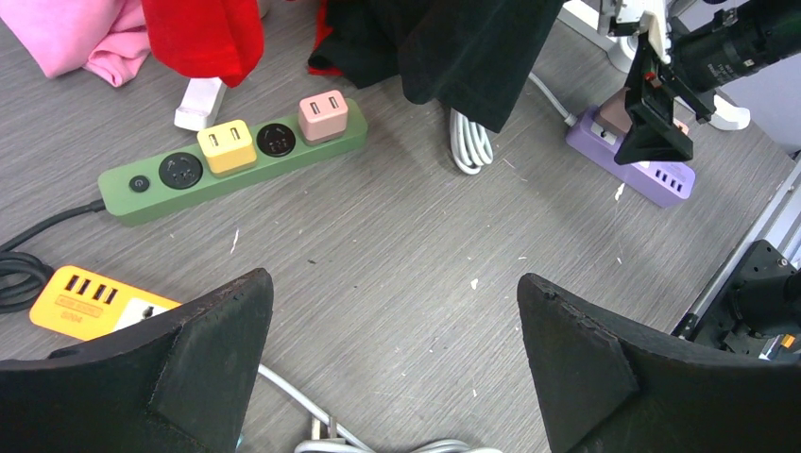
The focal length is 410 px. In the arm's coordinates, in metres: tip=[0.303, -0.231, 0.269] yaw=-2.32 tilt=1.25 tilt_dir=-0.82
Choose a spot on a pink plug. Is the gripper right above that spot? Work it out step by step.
Pink plug: at (324, 108)
Spot straight below the gripper: (343, 343)
Offset right in the image ~ -0.033 m
Offset up in the image ~ 0.192 m
Image right, in the arm's axes = (cos(yaw), sin(yaw)) = (cos(-2.32), sin(-2.32)) = (-0.681, -0.732)
Image up, in the arm's axes = (-sin(yaw), cos(yaw)) = (0.732, -0.681)
Move = offset right * image right + offset up * image up = -0.033 * (-0.681, -0.732) + 0.192 * (0.732, -0.681) = (0.163, -0.107) m
Target = tip + move = (0.303, -0.231) + (0.163, -0.107) = (0.466, -0.338) m
Length of the move = sqrt(0.163**2 + (-0.107)**2) = 0.195 m
Lined up (within 0.02 m)? 0.195 >= 0.02, so no
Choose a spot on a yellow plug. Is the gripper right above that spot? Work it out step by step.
Yellow plug: at (224, 141)
Spot straight below the gripper: (343, 343)
Offset right in the image ~ -0.110 m
Offset up in the image ~ 0.150 m
Image right, in the arm's axes = (cos(yaw), sin(yaw)) = (cos(-2.32), sin(-2.32)) = (-0.681, -0.732)
Image up, in the arm's axes = (-sin(yaw), cos(yaw)) = (0.732, -0.681)
Move = offset right * image right + offset up * image up = -0.110 * (-0.681, -0.732) + 0.150 * (0.732, -0.681) = (0.185, -0.022) m
Target = tip + move = (0.303, -0.231) + (0.185, -0.022) = (0.488, -0.253) m
Length of the move = sqrt(0.185**2 + (-0.022)**2) = 0.186 m
Lined up (within 0.02 m)? 0.186 >= 0.02, so no
